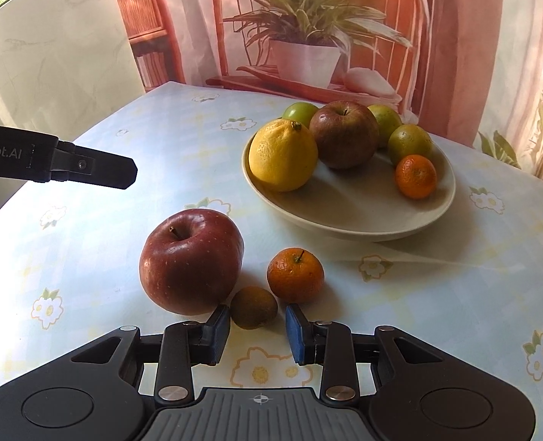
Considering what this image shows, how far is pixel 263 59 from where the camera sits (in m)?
0.506

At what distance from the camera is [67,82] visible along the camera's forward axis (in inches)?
28.77

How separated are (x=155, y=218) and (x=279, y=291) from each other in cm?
14.2

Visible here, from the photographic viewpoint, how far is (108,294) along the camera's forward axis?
19.2 centimetres

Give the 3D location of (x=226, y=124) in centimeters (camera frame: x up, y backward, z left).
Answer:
(12.7, -35.8, 5.7)

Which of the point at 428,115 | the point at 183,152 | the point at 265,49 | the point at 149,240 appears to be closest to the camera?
the point at 149,240

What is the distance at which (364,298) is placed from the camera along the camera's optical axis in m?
0.177

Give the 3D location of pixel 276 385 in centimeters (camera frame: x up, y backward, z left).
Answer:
(-9.3, -14.2, -0.4)

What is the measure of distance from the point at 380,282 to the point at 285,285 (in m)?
0.070

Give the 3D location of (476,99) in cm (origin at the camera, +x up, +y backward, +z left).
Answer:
(20.5, -34.2, -33.5)

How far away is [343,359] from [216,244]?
0.096 m

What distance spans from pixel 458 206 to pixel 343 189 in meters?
0.116

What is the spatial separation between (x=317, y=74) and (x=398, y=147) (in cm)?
29.8

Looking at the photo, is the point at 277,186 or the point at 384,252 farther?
the point at 277,186

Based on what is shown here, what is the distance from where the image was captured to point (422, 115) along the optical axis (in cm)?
41.9

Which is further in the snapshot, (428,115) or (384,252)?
(428,115)

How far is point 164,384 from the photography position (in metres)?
0.056

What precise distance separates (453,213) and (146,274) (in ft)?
0.824

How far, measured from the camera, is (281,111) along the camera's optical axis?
0.373m

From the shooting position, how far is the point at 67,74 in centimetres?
71.2

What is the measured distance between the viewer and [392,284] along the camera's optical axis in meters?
0.181

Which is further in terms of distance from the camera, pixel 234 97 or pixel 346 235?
pixel 234 97

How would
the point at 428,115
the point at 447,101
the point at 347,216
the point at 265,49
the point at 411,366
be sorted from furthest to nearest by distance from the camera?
the point at 265,49 → the point at 428,115 → the point at 447,101 → the point at 347,216 → the point at 411,366
